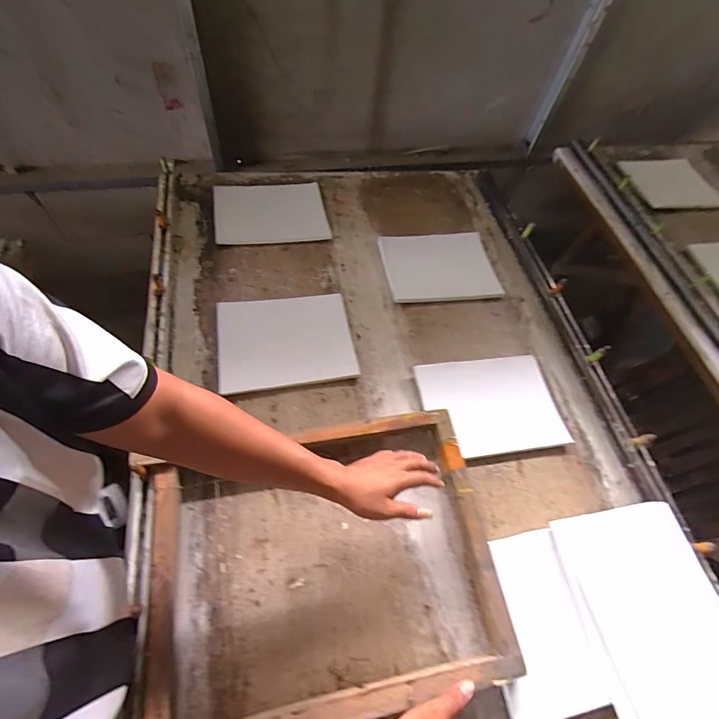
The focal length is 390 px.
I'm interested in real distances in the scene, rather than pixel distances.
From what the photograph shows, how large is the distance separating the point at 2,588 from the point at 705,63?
2064 millimetres

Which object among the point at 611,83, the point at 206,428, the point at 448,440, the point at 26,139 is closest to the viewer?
the point at 206,428

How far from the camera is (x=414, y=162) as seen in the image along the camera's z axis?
1.34m

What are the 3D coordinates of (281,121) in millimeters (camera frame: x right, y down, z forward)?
(-238, -727, 1178)

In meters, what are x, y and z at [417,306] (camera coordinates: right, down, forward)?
(0.129, -0.119, 0.867)

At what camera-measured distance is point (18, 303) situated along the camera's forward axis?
28.1 centimetres

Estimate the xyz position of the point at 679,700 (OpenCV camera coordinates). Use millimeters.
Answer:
(443, 472, 533)

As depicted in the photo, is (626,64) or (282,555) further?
(626,64)

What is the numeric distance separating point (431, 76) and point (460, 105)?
170 mm

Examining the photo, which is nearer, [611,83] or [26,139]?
[26,139]

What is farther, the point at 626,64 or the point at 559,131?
the point at 559,131

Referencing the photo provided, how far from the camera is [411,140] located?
1.41 m

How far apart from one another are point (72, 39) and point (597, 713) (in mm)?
1671

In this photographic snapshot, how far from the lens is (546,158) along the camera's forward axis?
1398 millimetres

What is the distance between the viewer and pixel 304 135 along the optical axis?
1.22 m

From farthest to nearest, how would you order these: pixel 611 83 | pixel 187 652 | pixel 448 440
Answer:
pixel 611 83, pixel 448 440, pixel 187 652

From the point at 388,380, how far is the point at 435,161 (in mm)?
984

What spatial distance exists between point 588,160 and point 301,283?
94.7 centimetres

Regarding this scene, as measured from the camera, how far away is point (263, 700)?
0.52 m

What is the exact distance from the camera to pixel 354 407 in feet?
2.43

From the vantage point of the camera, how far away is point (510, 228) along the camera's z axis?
0.96 metres

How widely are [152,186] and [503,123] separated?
3.956 ft

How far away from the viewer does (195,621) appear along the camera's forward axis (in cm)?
55.3
